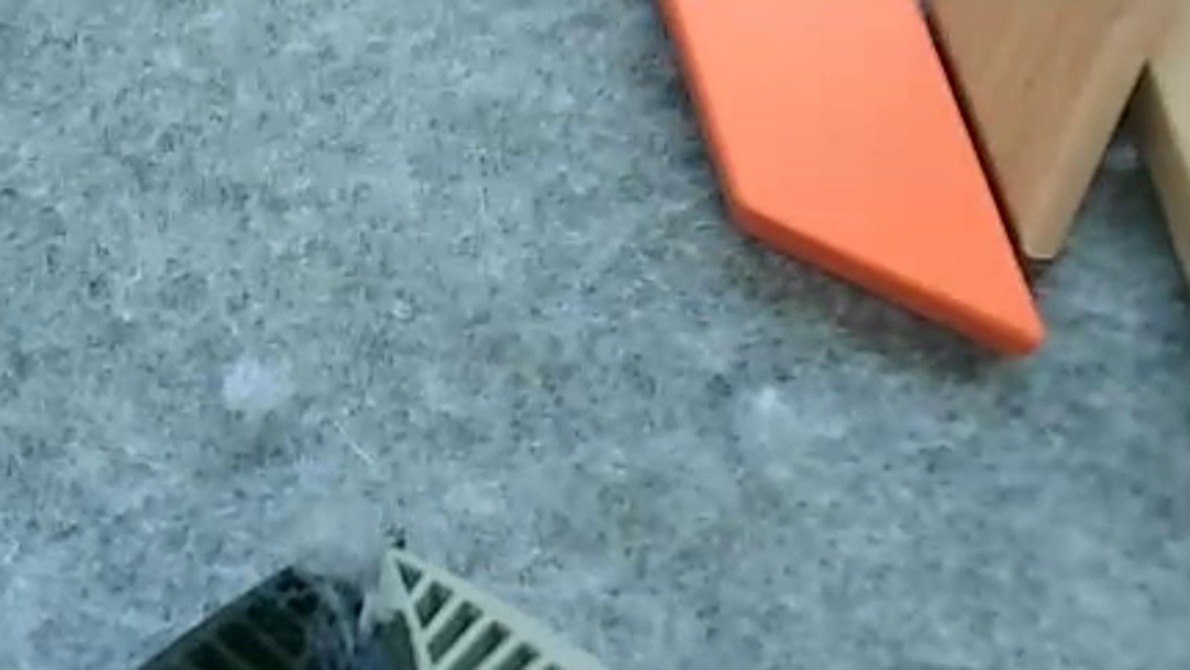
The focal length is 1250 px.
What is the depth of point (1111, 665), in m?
0.132
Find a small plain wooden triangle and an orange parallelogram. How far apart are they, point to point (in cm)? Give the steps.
Small plain wooden triangle: at (1050, 12), depth ≈ 13.4 cm
Orange parallelogram: at (848, 164), depth ≈ 13.8 cm
Gap across the image ≈ 2.5 cm
Depth gap = 13.8 - 13.4 = 0.4 cm
Distance = sqrt(gap across the image^2 + depth gap^2) = sqrt(2.5^2 + 0.4^2) = 2.5 cm
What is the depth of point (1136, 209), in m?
0.140
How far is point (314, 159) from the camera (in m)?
0.161
